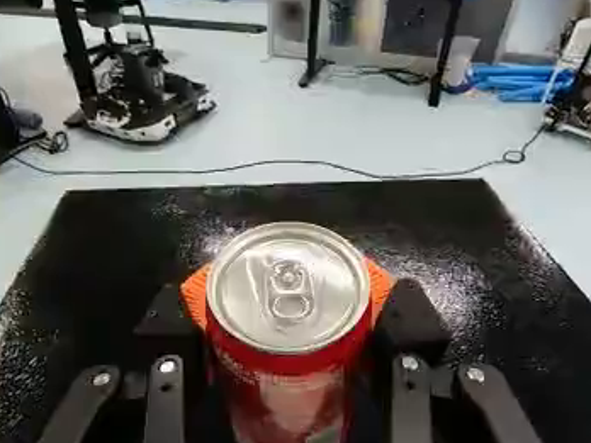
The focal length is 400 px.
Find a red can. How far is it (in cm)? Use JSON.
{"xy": [286, 287], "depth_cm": 13.4}
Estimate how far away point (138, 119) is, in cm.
203.7
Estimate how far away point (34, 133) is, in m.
2.074
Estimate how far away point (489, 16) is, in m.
2.770
